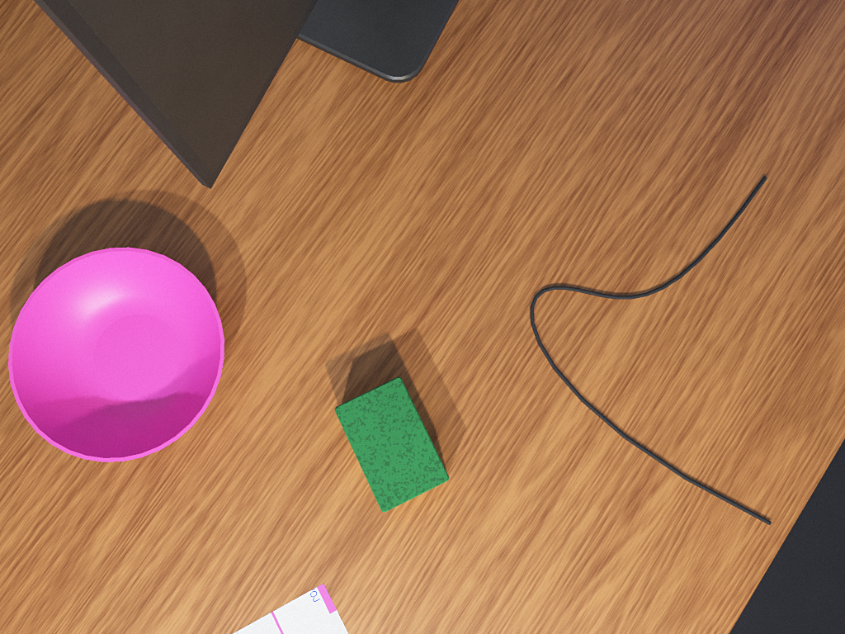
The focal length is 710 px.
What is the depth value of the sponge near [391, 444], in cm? 56.6 cm.
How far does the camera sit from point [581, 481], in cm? 59.9 cm.
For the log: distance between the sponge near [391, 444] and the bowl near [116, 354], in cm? 25.3 cm.
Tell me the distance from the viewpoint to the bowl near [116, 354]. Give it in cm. 61.0 cm.
